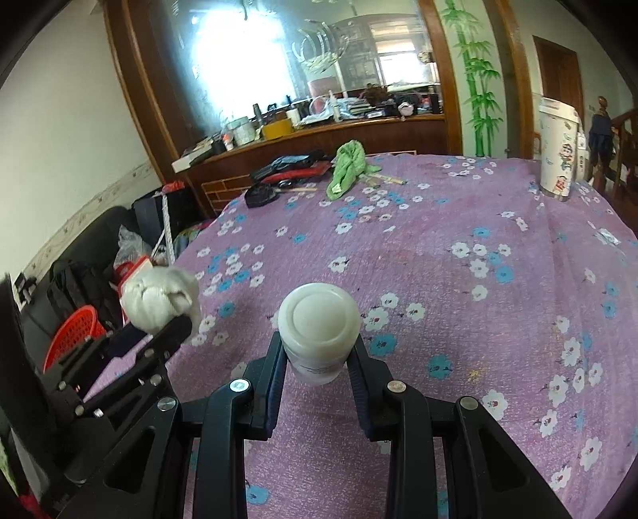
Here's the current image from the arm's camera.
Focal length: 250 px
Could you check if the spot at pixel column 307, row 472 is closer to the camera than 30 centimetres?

yes

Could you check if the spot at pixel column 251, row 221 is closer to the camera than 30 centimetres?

no

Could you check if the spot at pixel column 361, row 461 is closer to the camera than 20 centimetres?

yes

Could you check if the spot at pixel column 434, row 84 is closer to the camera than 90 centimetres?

yes

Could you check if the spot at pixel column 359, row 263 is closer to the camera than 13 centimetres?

no

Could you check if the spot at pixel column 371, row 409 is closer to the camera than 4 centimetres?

no

